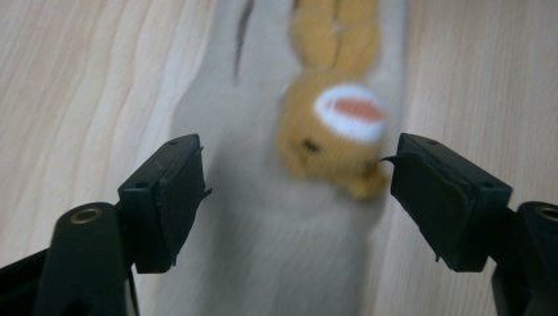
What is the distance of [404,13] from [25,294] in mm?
190

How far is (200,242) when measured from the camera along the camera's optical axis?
0.13 m

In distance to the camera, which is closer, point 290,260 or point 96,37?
point 290,260

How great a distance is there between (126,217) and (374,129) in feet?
0.24

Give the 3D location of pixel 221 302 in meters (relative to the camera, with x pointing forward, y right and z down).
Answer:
(0.127, -0.025, 0.065)

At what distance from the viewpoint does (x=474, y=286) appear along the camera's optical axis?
5.13 inches

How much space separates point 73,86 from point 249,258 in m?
0.13

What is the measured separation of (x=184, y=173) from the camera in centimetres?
8.5

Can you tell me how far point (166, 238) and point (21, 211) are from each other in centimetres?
11.3

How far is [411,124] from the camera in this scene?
0.474ft

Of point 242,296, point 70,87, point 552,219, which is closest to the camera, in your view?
point 552,219

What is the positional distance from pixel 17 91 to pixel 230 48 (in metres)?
0.11

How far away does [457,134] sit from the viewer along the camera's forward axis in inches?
5.67

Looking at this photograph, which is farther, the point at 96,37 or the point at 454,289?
the point at 96,37

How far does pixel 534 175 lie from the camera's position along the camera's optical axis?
5.54 inches

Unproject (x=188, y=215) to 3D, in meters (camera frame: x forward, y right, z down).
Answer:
(0.089, -0.028, 0.018)

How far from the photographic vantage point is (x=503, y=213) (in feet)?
0.23

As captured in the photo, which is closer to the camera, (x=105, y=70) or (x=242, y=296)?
(x=242, y=296)

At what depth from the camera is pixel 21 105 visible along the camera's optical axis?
147mm

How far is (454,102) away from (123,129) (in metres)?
0.17

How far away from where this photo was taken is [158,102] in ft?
0.48

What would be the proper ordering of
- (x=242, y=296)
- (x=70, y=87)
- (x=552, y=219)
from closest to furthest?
(x=552, y=219) < (x=242, y=296) < (x=70, y=87)

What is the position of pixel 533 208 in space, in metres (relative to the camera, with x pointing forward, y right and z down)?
(0.068, 0.061, 0.012)
